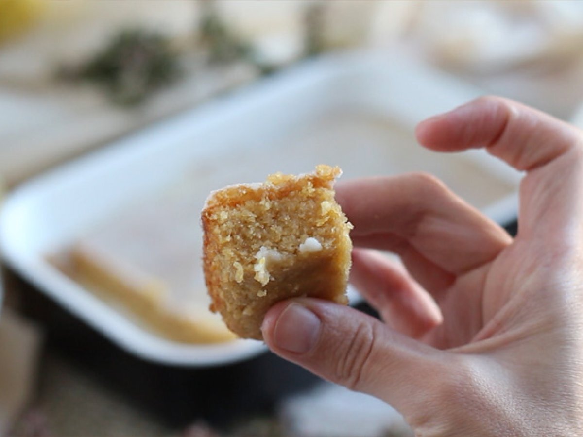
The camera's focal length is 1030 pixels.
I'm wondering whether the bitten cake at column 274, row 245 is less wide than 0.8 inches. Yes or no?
no

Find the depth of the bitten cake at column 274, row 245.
278 millimetres

